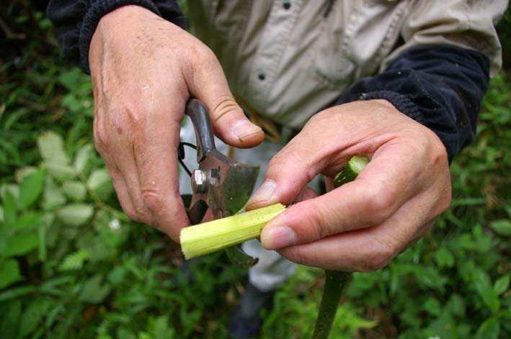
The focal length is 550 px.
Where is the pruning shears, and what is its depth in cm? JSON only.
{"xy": [215, 179], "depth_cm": 38.2}
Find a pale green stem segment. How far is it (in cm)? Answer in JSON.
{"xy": [225, 231], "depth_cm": 37.8}
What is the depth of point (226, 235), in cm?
37.8
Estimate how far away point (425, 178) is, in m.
0.385
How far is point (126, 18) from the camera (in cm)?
46.4
